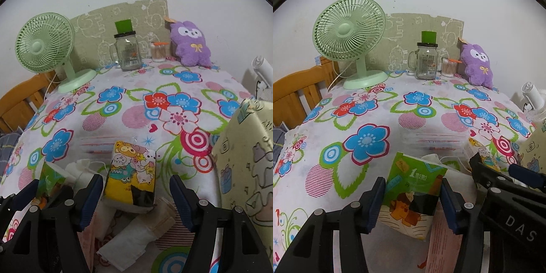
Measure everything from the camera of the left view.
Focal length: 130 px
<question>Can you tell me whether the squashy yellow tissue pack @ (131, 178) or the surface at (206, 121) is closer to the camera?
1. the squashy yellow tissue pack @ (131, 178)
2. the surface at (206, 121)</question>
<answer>1. the squashy yellow tissue pack @ (131, 178)</answer>
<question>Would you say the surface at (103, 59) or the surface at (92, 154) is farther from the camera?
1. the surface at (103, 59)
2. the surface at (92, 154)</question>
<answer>1. the surface at (103, 59)</answer>
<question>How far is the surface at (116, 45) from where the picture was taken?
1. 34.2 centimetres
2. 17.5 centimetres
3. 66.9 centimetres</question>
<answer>1. 34.2 centimetres</answer>
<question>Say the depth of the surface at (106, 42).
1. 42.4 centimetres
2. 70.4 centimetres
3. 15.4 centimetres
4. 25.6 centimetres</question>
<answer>1. 42.4 centimetres</answer>
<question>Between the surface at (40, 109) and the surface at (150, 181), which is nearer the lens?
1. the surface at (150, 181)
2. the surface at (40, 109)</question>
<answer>1. the surface at (150, 181)</answer>
